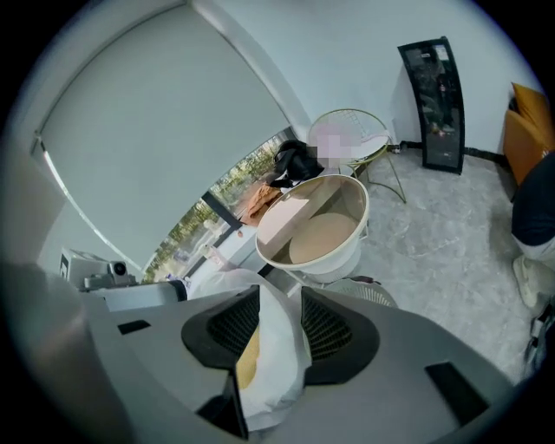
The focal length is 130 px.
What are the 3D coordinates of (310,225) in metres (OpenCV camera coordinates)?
(0.219, 0.010, 0.944)

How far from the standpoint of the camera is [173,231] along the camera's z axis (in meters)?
1.142

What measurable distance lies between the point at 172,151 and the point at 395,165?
6.588 feet

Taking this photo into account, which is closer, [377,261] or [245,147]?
[377,261]

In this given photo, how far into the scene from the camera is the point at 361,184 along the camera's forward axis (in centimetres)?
53.3

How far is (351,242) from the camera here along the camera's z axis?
1.319 ft

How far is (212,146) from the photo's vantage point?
775 millimetres

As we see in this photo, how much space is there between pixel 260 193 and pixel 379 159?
1.490 meters

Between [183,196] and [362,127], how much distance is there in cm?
141.1

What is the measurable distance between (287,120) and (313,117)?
237 millimetres

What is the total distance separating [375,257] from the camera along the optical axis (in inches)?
27.53

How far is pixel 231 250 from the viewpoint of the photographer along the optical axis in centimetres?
94.7

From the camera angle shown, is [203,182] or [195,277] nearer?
[203,182]

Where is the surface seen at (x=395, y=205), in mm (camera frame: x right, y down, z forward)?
(908, -146, 825)

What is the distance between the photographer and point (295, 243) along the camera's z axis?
0.906 meters

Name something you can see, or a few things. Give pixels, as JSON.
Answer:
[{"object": "cloth", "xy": [273, 356]}]

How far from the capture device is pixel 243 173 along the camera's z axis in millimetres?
1215

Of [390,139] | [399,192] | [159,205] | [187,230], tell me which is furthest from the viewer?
[187,230]
